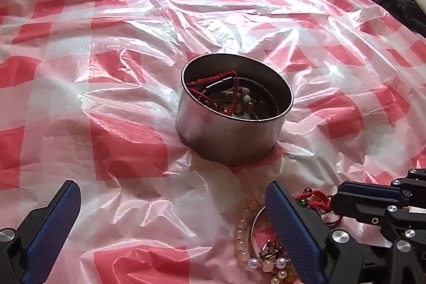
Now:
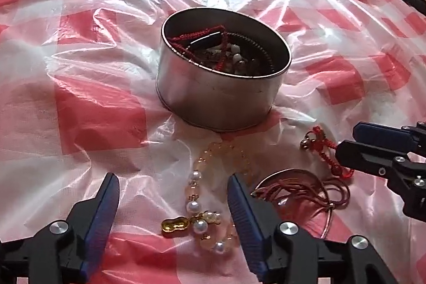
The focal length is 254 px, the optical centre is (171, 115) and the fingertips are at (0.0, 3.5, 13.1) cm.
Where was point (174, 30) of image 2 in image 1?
[192, 75]
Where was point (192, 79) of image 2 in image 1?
[206, 122]
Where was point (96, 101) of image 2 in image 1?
[126, 137]
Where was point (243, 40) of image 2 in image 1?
[252, 84]
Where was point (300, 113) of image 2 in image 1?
[301, 149]
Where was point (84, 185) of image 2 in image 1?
[114, 206]
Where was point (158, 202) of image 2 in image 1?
[176, 222]
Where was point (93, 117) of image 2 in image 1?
[124, 151]
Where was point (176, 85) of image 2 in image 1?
[192, 125]
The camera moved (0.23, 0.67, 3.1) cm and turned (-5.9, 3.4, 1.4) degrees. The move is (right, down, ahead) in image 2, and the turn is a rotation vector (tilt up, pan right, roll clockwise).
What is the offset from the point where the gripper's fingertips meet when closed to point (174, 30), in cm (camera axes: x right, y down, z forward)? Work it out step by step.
Same point in image 1: (192, 75)
Lens distortion: too large to triangulate
Depth ≈ 18.8 cm
Right of the camera ≈ 0.3 cm
Down from the camera ≈ -6.5 cm
From the fingertips = (right, down, depth) - fingertips = (0.3, -6.5, 18.8) - (0.0, 3.5, 13.1) = (0.3, -10.0, 5.7) cm
Would the fingertips close on that exact spot? no
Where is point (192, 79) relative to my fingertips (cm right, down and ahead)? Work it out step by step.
Same point in image 1: (206, 122)
Lens distortion: small
Corrected for the turn = (206, 122) rotated by (5.9, -3.4, -1.4) degrees = (191, 95)
Parallax in y = 95 - 79 = 16 px
Pixels from centre = 95 - 115 = -20 px
Depth = (focal length · move down - pixels from centre · move ahead) / parallax = (254 · 0.67 - (-20) · 3.1) / 16 = (170.18 - (-62)) / 16 = 232.18 / 16 = 14.5 cm
Right of the camera = (x - centre x) · depth / focal length = (192 - 171) · 14.5 / 254 = 1.2 cm
Down from the camera = (y - centre y) · depth / focal length = (79 - 115) · 14.5 / 254 = -2.1 cm
From the fingertips = (right, down, depth) - fingertips = (1.2, -2.1, 14.5) - (0.0, 3.5, 13.1) = (1.2, -5.6, 1.4) cm
Would the fingertips close on that exact spot? no
